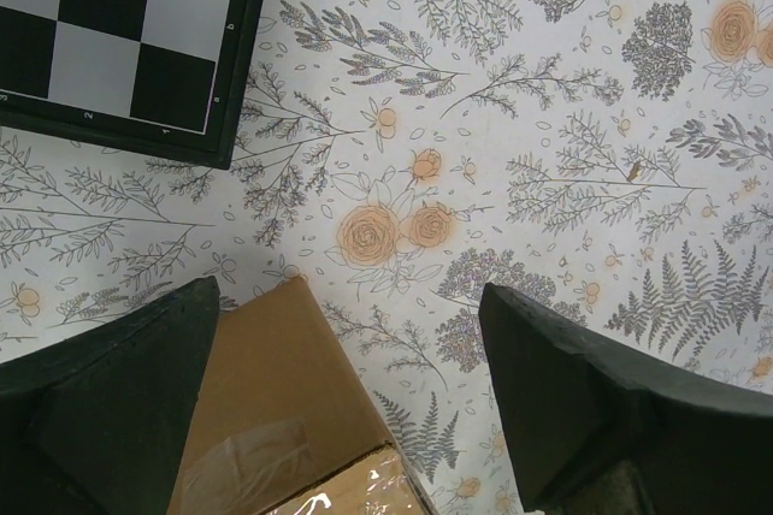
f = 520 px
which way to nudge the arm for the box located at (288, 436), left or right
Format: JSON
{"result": "left"}

